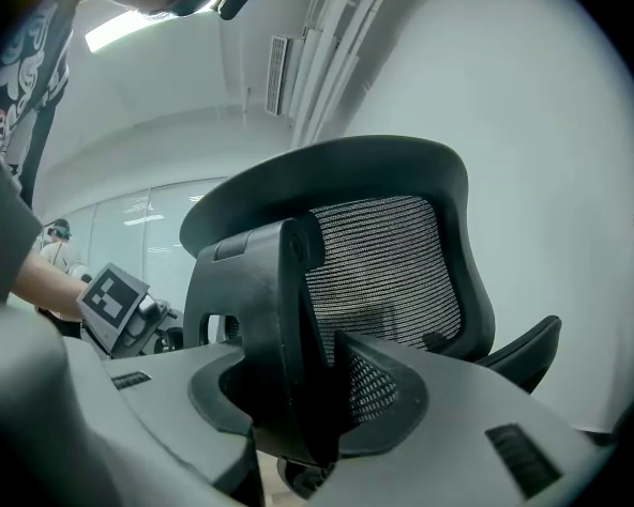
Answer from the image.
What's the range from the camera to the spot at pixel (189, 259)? 1.47 m
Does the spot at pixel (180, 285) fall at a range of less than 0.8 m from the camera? No
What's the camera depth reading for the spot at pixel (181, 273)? 1.42 m
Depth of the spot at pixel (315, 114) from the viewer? 1.46 m
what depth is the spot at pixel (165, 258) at 1.38 m
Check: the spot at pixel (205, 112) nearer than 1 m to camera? No
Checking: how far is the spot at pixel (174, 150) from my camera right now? 1.50 m
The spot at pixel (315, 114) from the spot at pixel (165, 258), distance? 2.31 m
